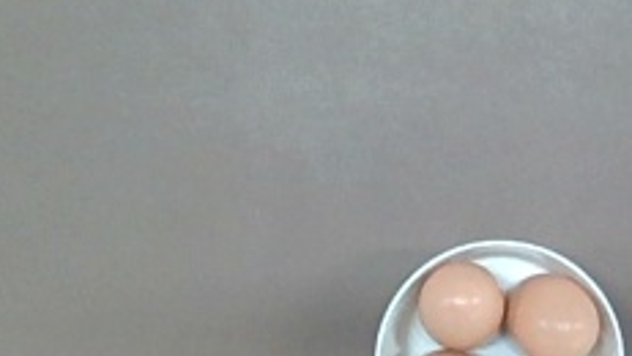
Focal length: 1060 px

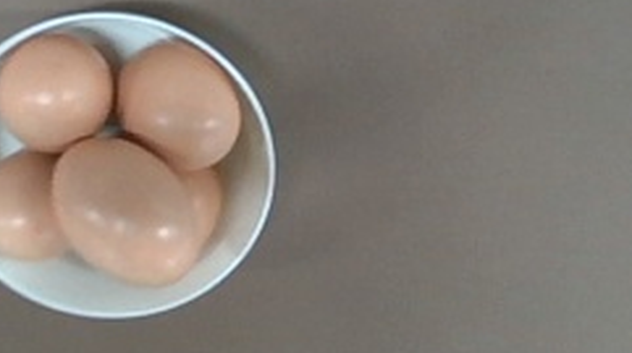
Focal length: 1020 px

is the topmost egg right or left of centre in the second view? left
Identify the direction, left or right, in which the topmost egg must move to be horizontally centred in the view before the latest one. left
